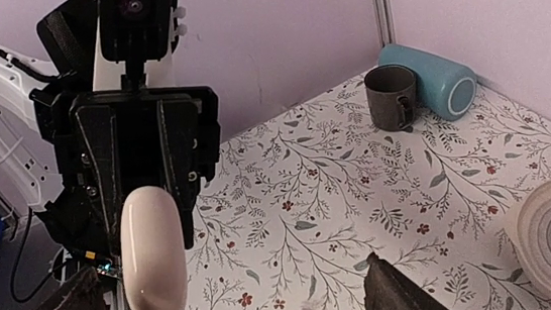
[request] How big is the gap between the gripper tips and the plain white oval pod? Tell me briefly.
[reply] The gap is 3 centimeters.
